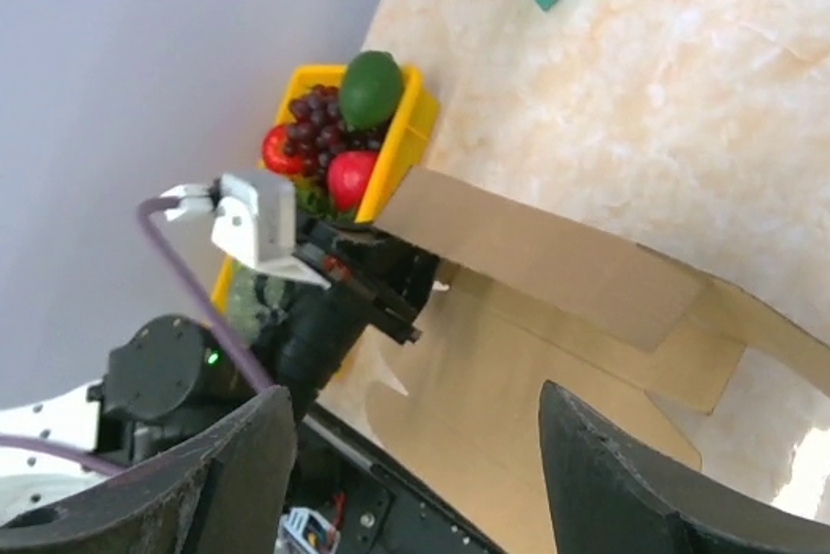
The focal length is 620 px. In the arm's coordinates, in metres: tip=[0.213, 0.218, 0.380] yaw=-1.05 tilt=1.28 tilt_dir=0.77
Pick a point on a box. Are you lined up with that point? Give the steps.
Box: pixel (556, 299)
Going straight down, the gripper lands at: (761, 473)
Error right in the image ≈ -0.033 m
Error up in the image ≈ 0.072 m
Image right, in the arm's axes = (cos(yaw), sin(yaw)) = (cos(-1.05), sin(-1.05)) = (0.498, -0.867)
Image up, in the arm's axes = (-sin(yaw), cos(yaw)) = (0.867, 0.498)
Move = error right × image right + error up × image up = -0.033 × (0.498, -0.867) + 0.072 × (0.867, 0.498) = (0.046, 0.064) m
Target = tip + move = (0.213, 0.218) + (0.046, 0.064) = (0.259, 0.282) m
Distance to move = √(0.046² + 0.064²) = 0.079 m
Lined up (within 0.02 m)? 0.079 ≥ 0.02, so no
